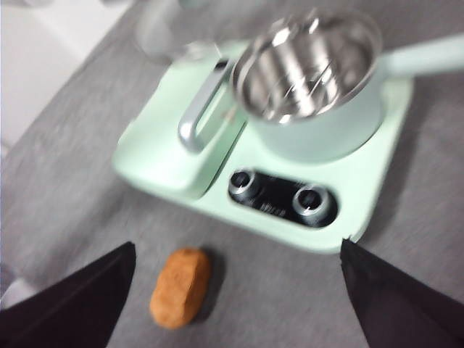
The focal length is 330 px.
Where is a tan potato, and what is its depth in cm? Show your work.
Position in the image: (179, 293)
Edge pixels: (157, 280), (203, 296)
Apparent span = sqrt((203 - 157)^2 + (296 - 280)^2) = 49 px
Physical span ≈ 5.8 cm
Distance from the camera = focal length * physical span / apparent span = 330 * 5.8 / 49 = 39.1 cm
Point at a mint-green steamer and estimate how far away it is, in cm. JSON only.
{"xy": [152, 159], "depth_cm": 43.3}
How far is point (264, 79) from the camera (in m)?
0.36
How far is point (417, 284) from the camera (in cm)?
8.8
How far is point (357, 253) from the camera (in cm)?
10.8
